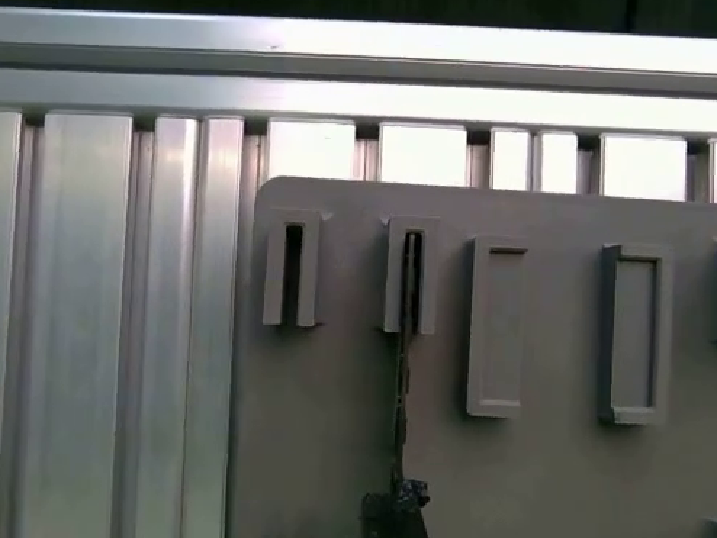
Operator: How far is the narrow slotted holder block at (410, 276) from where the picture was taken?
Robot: From the lens, the narrow slotted holder block at (410, 276) is about 17 cm away.
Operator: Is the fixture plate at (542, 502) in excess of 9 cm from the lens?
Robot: Yes.
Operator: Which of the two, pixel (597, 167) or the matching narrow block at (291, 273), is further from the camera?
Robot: Given pixel (597, 167) and the matching narrow block at (291, 273), the farther one from the lens is pixel (597, 167).
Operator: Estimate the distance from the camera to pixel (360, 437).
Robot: From where the picture was taken, pixel (360, 437) is about 19 cm away.
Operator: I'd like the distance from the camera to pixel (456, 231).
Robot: As far as I can tell, pixel (456, 231) is 20 cm from the camera.
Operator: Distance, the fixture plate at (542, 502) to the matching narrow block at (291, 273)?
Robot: Between the fixture plate at (542, 502) and the matching narrow block at (291, 273), the distance is 11 cm.
